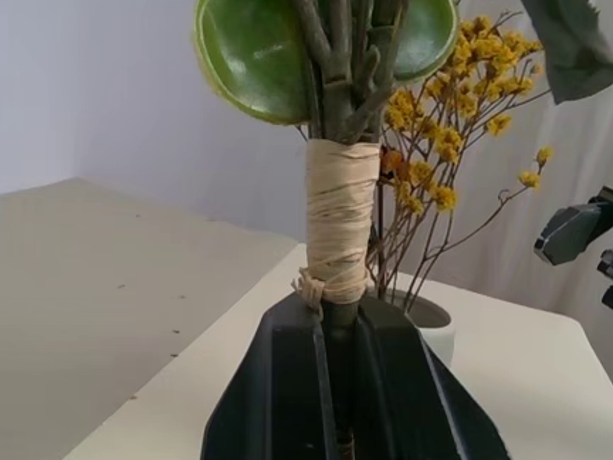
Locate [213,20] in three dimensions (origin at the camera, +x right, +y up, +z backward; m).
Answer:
(-0.014, 0.032, -0.087)

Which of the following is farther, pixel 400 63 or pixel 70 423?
pixel 70 423

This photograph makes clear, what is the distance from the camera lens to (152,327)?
1.604ft

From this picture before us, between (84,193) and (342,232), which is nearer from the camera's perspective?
(342,232)

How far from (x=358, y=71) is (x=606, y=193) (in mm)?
243

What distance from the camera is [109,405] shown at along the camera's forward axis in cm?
37.3

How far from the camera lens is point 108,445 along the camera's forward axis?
13.27 inches

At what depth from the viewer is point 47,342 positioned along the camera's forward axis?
0.429 metres

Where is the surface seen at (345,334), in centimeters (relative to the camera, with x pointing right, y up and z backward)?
(0.6, -1.6, -8.6)

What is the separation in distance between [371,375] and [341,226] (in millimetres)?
25

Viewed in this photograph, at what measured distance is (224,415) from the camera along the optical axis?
0.066 meters

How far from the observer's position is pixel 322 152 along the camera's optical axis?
89 mm

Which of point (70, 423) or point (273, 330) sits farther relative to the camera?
point (70, 423)

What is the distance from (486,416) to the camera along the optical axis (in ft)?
0.223

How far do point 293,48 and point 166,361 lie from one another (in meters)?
0.395

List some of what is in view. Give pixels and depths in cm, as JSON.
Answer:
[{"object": "raffia wrap", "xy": [335, 217], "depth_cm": 8.9}]

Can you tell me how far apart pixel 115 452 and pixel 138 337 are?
0.473 ft

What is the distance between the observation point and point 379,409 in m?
0.067
